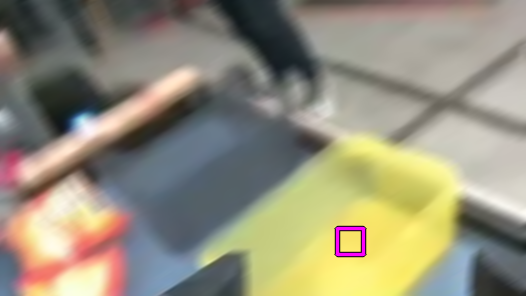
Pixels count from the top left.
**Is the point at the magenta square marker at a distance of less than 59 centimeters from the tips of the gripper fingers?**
yes

